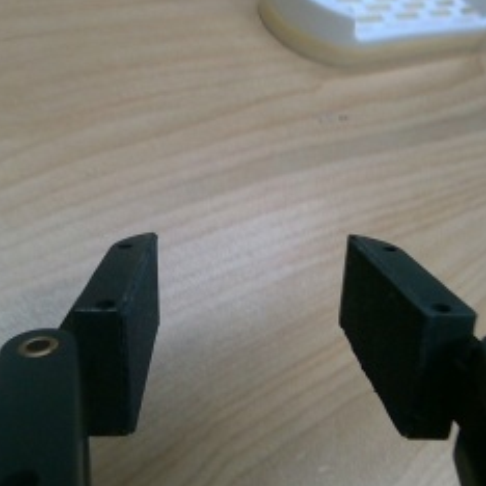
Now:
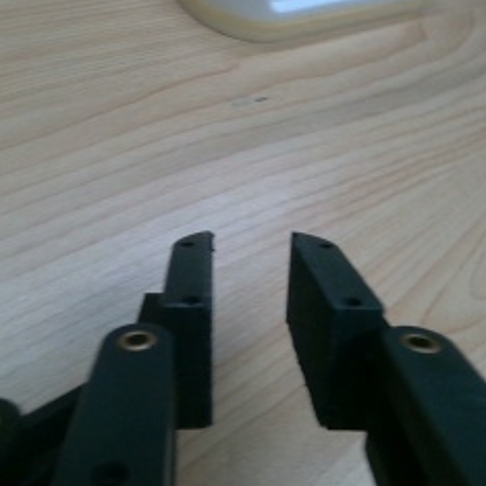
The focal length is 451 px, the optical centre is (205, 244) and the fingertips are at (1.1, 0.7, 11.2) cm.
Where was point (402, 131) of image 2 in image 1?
[468, 154]
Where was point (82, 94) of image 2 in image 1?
[189, 101]
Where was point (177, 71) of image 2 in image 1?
[269, 87]
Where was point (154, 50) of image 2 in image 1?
[248, 68]
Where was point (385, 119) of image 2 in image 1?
[452, 143]
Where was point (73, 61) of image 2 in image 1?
[180, 72]
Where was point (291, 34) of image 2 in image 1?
[365, 61]
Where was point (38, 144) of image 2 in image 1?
[156, 142]
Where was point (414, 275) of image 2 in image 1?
out of view
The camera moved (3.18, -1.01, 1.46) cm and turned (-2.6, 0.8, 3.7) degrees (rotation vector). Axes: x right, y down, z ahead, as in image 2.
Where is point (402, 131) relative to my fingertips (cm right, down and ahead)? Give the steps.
Match in image 1: (468, 154)
Lens distortion: small
Without the rotation = (468, 154) rotated by (2.6, -0.8, -3.7) degrees = (455, 117)
Shift in x = 455 - 402 = 53 px
Pixels from centre = 455 - 205 = 250 px
Depth = (focal length × move right - pixels from centre × move ahead) / shift = (451 × 3.18 - 250 × 1.46) / 53 = (1434.18 - 365) / 53 = 1069.18 / 53 = 20.2 cm
Right of the camera = (x - centre x) × depth / focal length = (402 - 205) × 20.2 / 451 = 8.8 cm
Down from the camera = (y - centre y) × depth / focal length = (131 - 244) × 20.2 / 451 = -5.1 cm
Offset = (right, down, depth) - fingertips = (8.8, -5.1, 20.2) - (1.1, 0.7, 11.2) = (7.7, -5.8, 9.0) cm
Between the fingers? no
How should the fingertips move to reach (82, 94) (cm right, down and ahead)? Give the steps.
Match in image 1: (189, 101)
Lens distortion: small
Without the rotation = (189, 101) rotated by (2.6, -0.8, -3.7) degrees = (172, 80)
Shift in x = 172 - 82 = 90 px
Pixels from centre = 172 - 205 = -33 px
Depth = (focal length × move right - pixels from centre × move ahead) / shift = (451 × 3.18 - (-33) × 1.46) / 90 = (1434.18 - (-48.18)) / 90 = 1482.36 / 90 = 16.5 cm
Right of the camera = (x - centre x) × depth / focal length = (82 - 205) × 16.5 / 451 = -4.5 cm
Down from the camera = (y - centre y) × depth / focal length = (94 - 244) × 16.5 / 451 = -5.5 cm
Offset = (right, down, depth) - fingertips = (-4.5, -5.5, 16.5) - (1.1, 0.7, 11.2) = (-5.6, -6.2, 5.3) cm
Between the fingers? no
